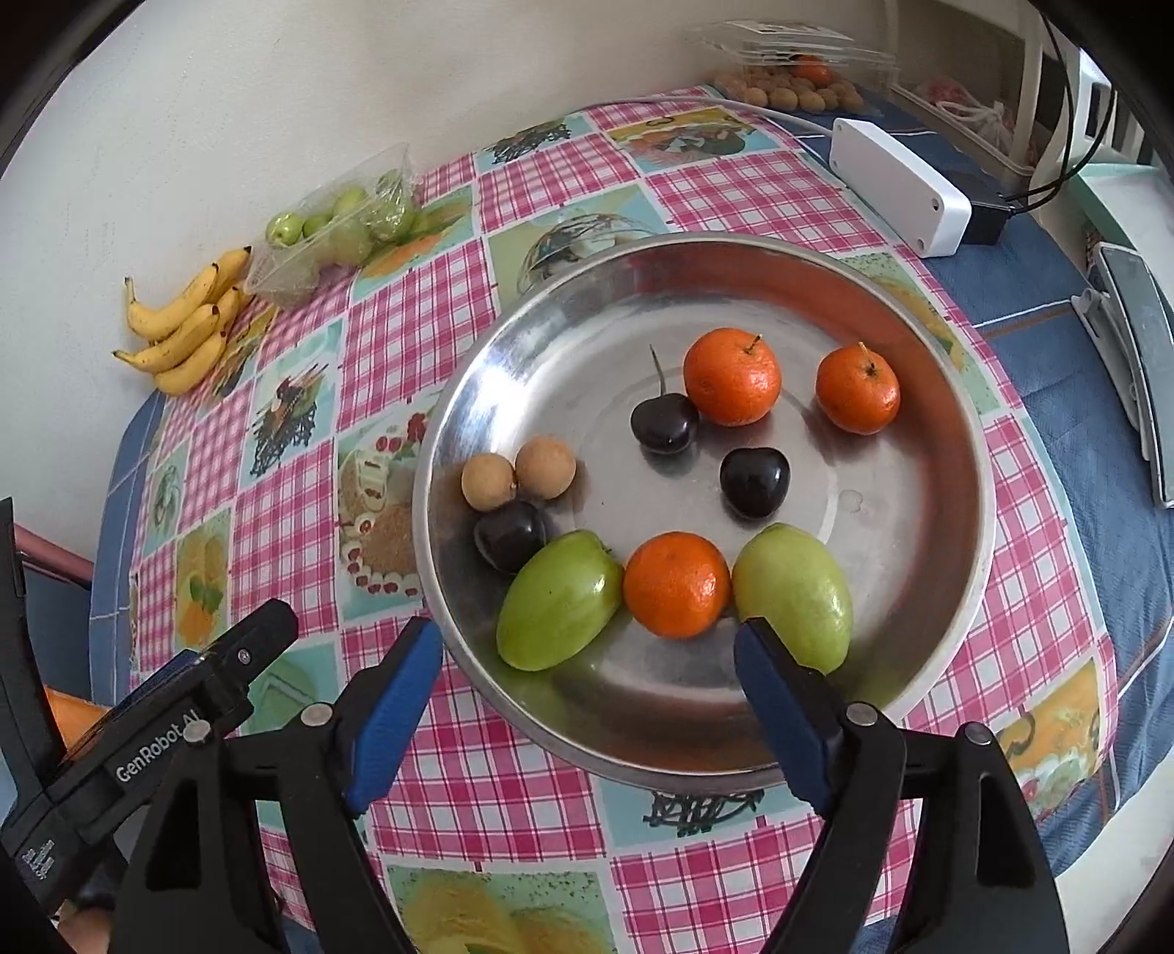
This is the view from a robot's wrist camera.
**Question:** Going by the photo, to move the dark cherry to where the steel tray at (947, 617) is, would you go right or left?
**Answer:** Right

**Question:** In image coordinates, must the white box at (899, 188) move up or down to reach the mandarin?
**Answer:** Down

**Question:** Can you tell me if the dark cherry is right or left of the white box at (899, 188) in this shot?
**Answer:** Left

